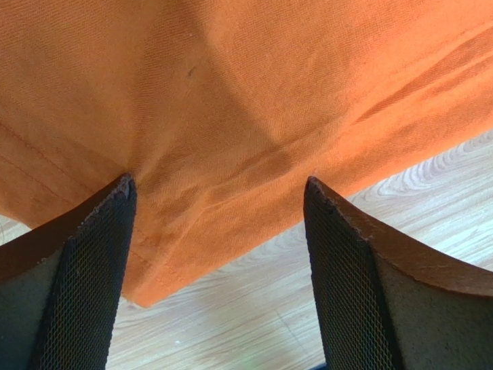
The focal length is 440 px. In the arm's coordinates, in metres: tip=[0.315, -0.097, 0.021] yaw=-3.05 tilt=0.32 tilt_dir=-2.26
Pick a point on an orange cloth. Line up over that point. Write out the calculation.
Orange cloth: pixel (224, 38)
Where the gripper would land: (214, 173)
Offset right in the picture ≈ 0.003 m
Offset up in the picture ≈ 0.052 m
Picture right, in the arm's axes = (cos(yaw), sin(yaw)) = (cos(-3.05), sin(-3.05)) = (-0.996, -0.091)
Picture up, in the arm's axes = (-sin(yaw), cos(yaw)) = (0.091, -0.996)
Move = offset right * picture right + offset up * picture up = 0.003 * (-0.996, -0.091) + 0.052 * (0.091, -0.996) = (0.002, -0.052) m
Goal = tip + move = (0.315, -0.097) + (0.002, -0.052) = (0.317, -0.149) m
Length of the move = sqrt(0.002^2 + (-0.052)^2) = 0.052 m
Lined up already (within 0.02 m)? 0.052 >= 0.02, so no
